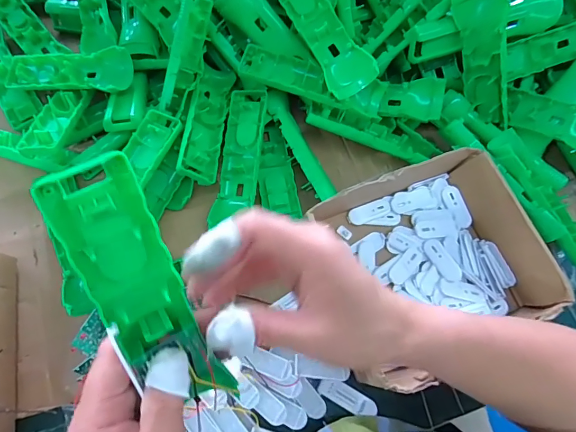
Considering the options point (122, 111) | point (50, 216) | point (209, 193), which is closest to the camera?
point (50, 216)

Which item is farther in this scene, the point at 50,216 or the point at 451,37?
the point at 451,37

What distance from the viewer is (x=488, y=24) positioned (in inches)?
15.77

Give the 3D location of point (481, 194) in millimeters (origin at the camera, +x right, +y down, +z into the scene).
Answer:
(206, -24, 444)

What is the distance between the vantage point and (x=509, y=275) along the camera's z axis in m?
0.441

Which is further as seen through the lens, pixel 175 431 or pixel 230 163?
pixel 230 163

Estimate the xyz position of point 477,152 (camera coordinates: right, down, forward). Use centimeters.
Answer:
(19.4, -6.7, 42.4)

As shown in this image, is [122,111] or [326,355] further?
[122,111]

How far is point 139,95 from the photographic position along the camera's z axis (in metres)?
0.422

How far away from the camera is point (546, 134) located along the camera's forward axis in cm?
46.4

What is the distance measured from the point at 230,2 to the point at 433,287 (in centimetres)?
37.3

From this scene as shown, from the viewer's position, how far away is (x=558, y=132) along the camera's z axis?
460mm

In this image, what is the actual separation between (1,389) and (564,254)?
22.87 inches

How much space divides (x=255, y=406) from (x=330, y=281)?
0.227m

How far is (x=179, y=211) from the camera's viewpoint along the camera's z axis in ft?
1.403

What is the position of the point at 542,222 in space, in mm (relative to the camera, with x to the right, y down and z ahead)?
(269, 5, 447)

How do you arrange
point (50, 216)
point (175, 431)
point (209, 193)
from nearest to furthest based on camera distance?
1. point (50, 216)
2. point (175, 431)
3. point (209, 193)

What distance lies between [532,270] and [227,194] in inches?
12.54

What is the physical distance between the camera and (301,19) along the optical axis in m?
0.402

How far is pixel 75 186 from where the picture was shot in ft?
1.369

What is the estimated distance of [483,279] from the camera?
1.444 feet

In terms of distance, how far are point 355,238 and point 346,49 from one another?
7.95 inches

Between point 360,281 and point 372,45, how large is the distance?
326mm
